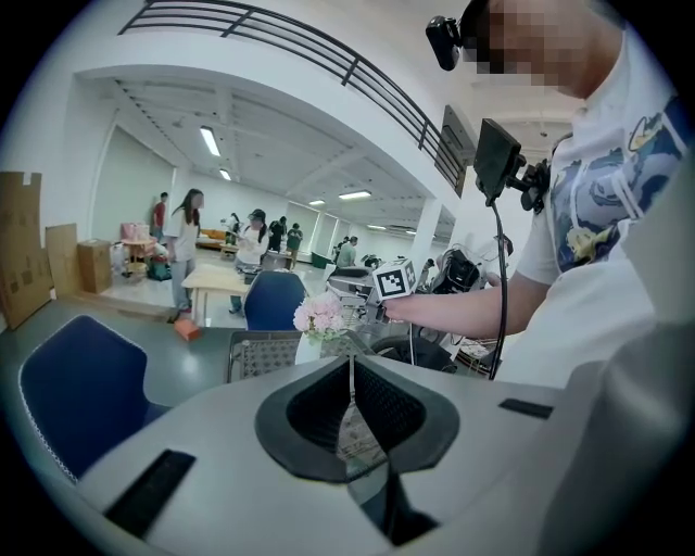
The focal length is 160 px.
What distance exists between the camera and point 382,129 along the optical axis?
5.086 feet

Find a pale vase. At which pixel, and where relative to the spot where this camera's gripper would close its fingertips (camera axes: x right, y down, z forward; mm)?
[306,348], offset (-139, 166, 358)

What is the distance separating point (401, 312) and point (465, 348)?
5.282 ft

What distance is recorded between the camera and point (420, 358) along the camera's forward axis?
0.881 m

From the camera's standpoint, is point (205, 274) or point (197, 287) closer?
point (197, 287)

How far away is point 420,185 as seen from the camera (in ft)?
7.262

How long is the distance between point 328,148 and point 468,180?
2903 mm

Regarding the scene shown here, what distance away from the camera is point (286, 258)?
413.5cm

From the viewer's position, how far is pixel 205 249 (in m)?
4.606

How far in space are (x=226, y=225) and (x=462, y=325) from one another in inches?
239.23

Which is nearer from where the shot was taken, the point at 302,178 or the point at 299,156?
the point at 299,156

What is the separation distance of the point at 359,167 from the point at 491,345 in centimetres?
333.3

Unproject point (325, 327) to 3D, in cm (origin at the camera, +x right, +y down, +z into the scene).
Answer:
(-6.4, 13.6, 41.8)

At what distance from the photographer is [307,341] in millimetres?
465

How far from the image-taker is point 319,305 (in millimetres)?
421

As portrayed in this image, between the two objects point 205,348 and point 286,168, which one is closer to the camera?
point 205,348

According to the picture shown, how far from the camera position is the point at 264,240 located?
209.0 cm

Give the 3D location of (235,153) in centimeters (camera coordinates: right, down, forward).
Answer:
(-271.4, -290.3, 288.1)
